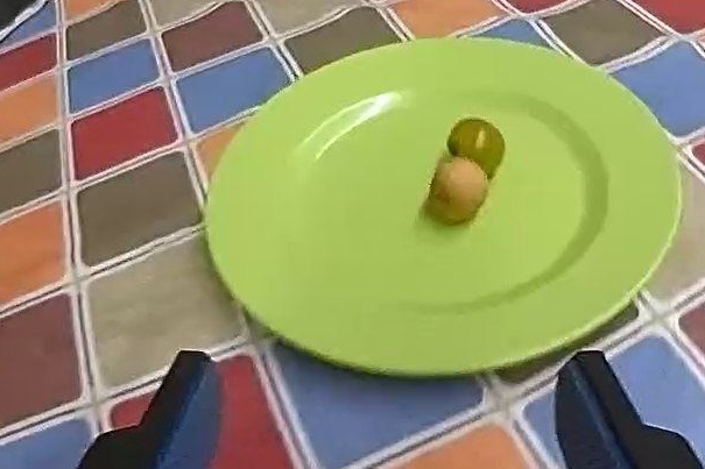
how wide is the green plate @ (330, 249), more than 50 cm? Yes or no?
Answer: No.
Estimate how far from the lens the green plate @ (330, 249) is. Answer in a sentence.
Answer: Measured from the camera, the green plate @ (330, 249) is 32.2 cm away.
